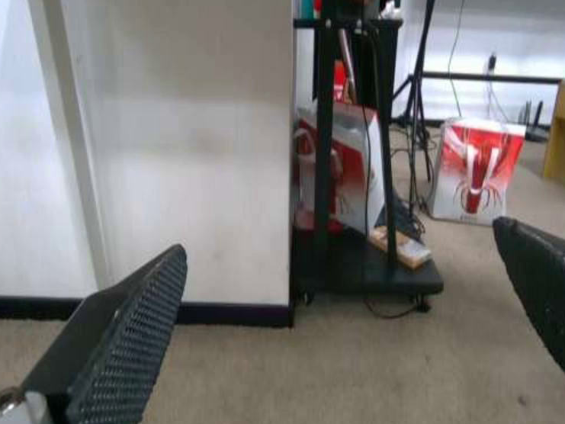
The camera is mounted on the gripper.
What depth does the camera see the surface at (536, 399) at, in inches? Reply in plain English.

The camera sees the surface at (536, 399) at a depth of 30in.

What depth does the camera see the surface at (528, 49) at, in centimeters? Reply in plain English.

The distance from the camera to the surface at (528, 49) is 263cm.

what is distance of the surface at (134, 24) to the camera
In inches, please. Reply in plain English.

Relative to the camera, the surface at (134, 24) sits at a depth of 30in.

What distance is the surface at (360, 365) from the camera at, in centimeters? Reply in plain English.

The depth of the surface at (360, 365) is 84cm.

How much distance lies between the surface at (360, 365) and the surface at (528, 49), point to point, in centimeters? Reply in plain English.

Between the surface at (360, 365) and the surface at (528, 49), the distance is 271cm.

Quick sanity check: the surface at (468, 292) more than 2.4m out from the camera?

No.

